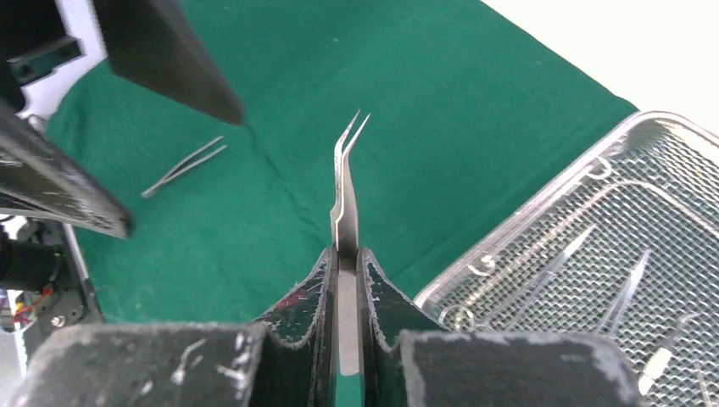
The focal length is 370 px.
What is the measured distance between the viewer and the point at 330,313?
83 millimetres

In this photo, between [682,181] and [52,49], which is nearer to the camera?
[52,49]

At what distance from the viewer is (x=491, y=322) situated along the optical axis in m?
0.31

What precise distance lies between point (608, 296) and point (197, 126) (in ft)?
1.65

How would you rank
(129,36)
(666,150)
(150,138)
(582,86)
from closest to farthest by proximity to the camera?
1. (129,36)
2. (666,150)
3. (582,86)
4. (150,138)

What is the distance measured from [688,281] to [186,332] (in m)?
0.37

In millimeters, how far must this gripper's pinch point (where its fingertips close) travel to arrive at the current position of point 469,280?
213

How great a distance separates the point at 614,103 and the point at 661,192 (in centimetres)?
9.3

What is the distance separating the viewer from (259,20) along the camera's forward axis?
1.703 ft

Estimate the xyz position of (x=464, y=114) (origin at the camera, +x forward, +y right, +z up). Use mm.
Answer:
(381, 109, 96)

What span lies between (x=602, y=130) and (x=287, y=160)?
0.33 m

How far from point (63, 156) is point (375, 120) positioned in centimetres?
32.9

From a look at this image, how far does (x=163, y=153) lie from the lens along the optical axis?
50.3cm

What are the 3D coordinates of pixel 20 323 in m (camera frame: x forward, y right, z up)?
(0.489, -0.458, -0.159)

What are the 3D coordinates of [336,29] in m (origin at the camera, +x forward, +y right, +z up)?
(0.470, -0.031, 0.227)

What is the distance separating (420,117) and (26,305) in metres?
0.57

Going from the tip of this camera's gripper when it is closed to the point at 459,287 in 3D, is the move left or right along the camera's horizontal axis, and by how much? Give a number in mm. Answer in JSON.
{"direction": "right", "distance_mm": 94}

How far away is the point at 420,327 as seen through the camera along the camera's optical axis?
0.241 feet

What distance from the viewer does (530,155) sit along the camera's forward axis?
13.71 inches

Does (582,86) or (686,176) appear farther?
(582,86)

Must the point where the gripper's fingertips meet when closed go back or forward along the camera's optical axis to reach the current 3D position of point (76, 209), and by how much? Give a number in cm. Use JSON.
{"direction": "back", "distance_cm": 2.9}

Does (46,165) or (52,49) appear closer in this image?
(46,165)

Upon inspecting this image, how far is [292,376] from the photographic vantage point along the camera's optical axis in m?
0.04

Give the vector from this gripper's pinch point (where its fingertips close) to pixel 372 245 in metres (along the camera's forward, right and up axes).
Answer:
(0.222, 0.017, -0.019)

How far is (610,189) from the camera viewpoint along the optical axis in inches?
12.42

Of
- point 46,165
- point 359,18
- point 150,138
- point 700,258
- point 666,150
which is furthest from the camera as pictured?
point 150,138

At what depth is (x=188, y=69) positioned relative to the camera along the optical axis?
0.548 feet
